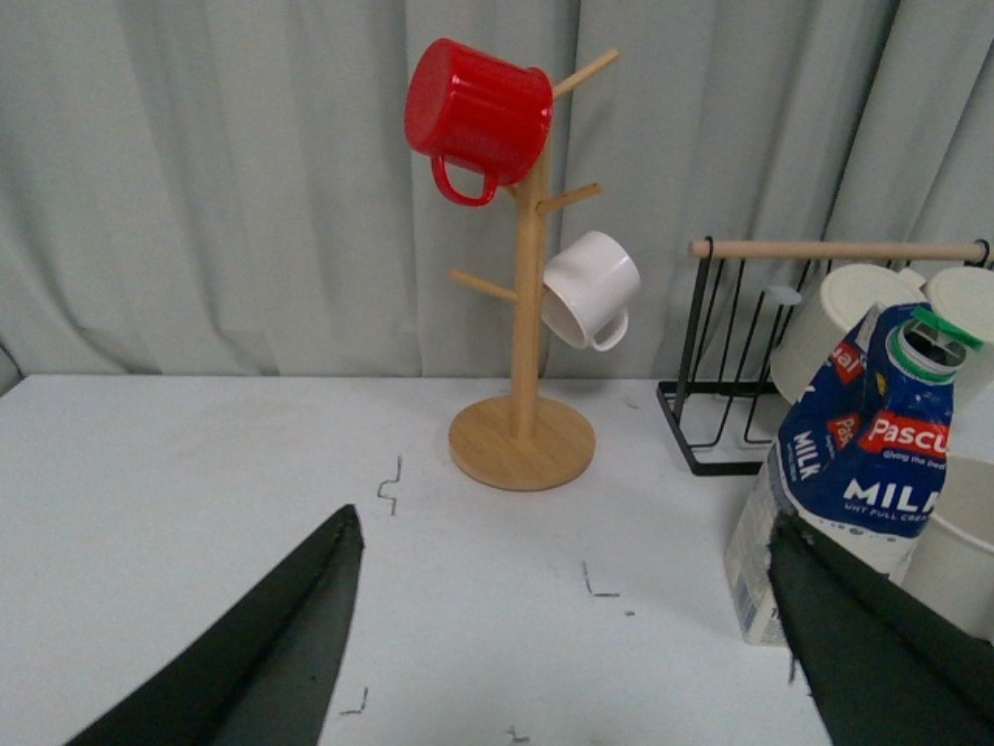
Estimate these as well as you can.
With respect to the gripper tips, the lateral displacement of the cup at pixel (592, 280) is 6.4 cm right.
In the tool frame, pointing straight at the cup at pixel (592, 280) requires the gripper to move down.
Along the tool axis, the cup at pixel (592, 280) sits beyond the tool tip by 36.7 cm.
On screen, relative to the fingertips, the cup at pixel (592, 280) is higher.
